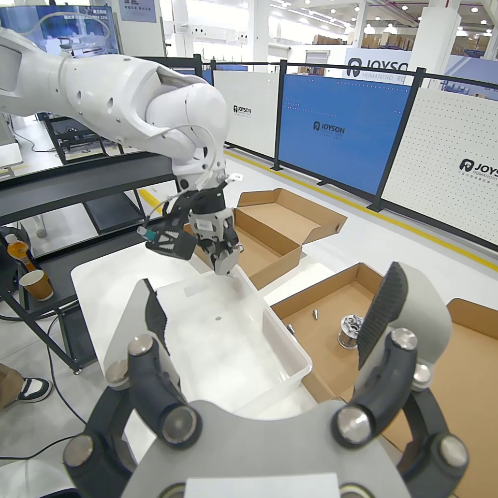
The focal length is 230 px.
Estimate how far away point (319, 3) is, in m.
3.42
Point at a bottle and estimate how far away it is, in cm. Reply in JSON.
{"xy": [21, 253], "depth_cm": 72.9}
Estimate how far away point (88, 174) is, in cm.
75.0
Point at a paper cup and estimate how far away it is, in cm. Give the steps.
Pixel: (38, 284)
Opposite edges: (27, 273), (50, 297)
Span in the image = √((50 - 27)² + (297 - 273)²) = 33 px
Real span ≈ 10.7 cm
Depth = focal length · real span / span in the image = 230 · 10.7 / 33 = 74.6 cm
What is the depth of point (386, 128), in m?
1.82
